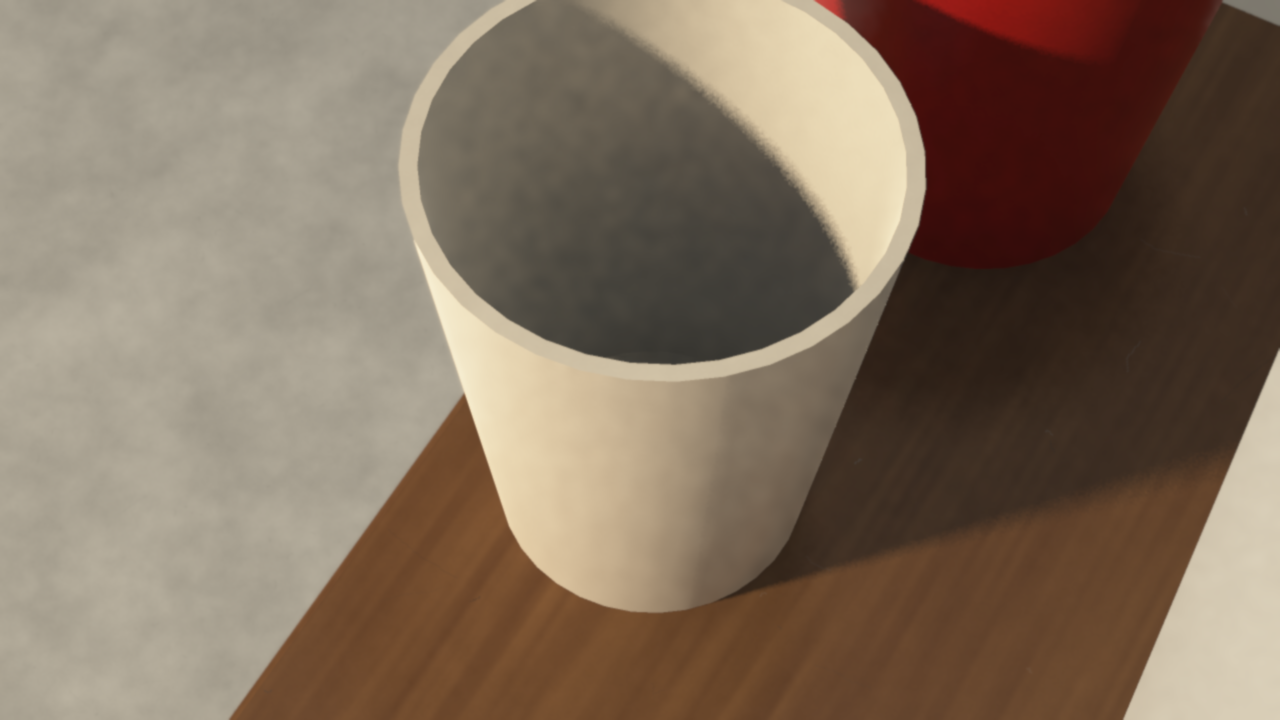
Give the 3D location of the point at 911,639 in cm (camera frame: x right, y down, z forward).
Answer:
(5.1, 5.2, 46.2)

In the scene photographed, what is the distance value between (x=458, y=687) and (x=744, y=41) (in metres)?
0.130

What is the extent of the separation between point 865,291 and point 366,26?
128.6cm

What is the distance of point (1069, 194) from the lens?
0.485 metres

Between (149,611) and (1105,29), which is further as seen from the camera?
(149,611)

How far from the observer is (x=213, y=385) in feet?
4.856

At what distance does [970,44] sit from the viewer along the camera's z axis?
435 millimetres

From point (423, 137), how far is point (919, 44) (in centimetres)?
9.7

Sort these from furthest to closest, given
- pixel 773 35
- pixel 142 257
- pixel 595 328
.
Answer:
pixel 142 257
pixel 595 328
pixel 773 35

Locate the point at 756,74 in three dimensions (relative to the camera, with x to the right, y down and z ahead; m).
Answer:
(0.020, -0.049, 0.429)

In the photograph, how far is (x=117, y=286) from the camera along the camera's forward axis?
59.76 inches

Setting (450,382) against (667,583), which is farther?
(450,382)

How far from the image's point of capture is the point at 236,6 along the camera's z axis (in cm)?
164.0

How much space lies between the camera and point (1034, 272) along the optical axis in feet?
1.666

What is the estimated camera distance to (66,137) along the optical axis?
5.182 ft

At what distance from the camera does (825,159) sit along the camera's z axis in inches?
16.91

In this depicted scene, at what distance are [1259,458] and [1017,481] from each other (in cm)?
19.9
